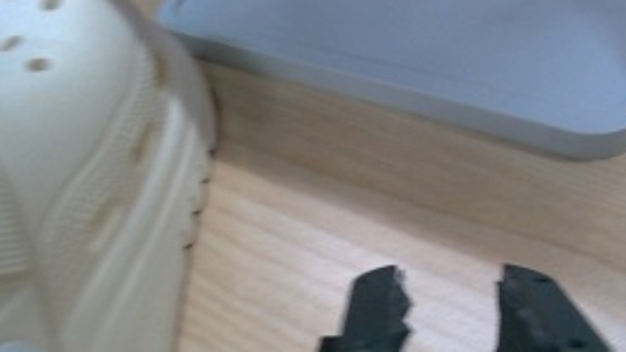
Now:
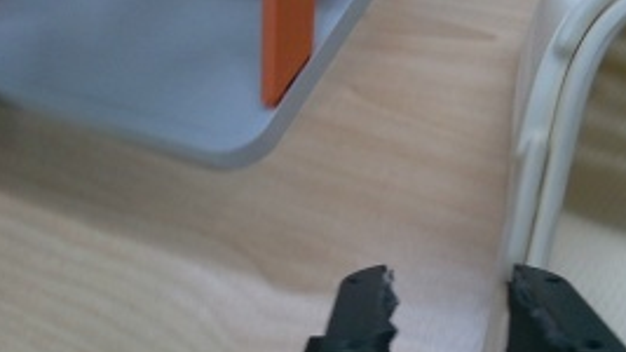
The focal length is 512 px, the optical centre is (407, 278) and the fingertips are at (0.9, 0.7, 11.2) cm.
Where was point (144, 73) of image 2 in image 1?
[444, 32]
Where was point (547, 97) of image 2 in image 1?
out of view
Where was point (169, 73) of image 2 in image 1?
[482, 32]
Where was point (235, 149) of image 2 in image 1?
[610, 133]
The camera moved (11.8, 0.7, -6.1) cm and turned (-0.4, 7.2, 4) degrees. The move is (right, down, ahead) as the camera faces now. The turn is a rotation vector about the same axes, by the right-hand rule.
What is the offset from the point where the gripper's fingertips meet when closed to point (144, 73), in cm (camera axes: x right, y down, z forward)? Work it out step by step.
Same point in image 1: (444, 32)
Lens distortion: small
With the camera's turn undone = (444, 32) rotated by (0.4, -7.2, -4) degrees = (362, 28)
Parallax in x = 362 - 144 = 218 px
Pixels from centre = 362 - 407 = -45 px
Depth = (focal length · move right - pixels from centre · move ahead) / parallax = (512 · 11.8 - (-45) · (-6.1)) / 218 = (6041.6 - 274.5) / 218 = 5767.1 / 218 = 26.5 cm
Right of the camera ≈ -13.8 cm
Down from the camera ≈ -10.7 cm
From the fingertips = (right, down, depth) - fingertips = (-13.8, -10.7, 26.5) - (0.9, 0.7, 11.2) = (-14.7, -11.4, 15.3) cm
Between the fingers? no
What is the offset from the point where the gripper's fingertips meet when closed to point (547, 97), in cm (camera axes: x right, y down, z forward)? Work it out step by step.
Same point in image 1: out of view, so can't triangulate
Depth ≈ 12.1 cm
Right of the camera = (x - centre x) · depth / focal length = (547 - 407) · 12.1 / 512 = 3.3 cm
Down from the camera = (y - centre y) · depth / focal length = (97 - 278) · 12.1 / 512 = -4.3 cm
From the fingertips = (right, down, depth) - fingertips = (3.3, -4.3, 12.1) - (0.9, 0.7, 11.2) = (2.4, -5.0, 0.9) cm
Between the fingers? no
